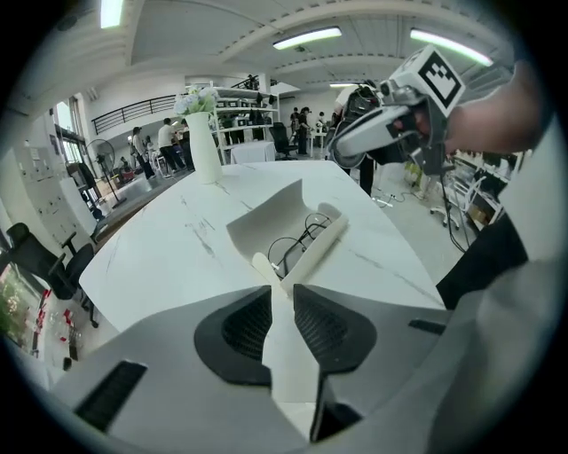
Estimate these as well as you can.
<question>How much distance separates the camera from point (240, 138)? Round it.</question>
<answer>307 centimeters.</answer>
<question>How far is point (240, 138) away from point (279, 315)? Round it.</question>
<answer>389 centimeters.</answer>
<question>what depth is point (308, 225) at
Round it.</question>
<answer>23 centimeters.</answer>
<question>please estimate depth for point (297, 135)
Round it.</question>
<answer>365 centimeters.</answer>
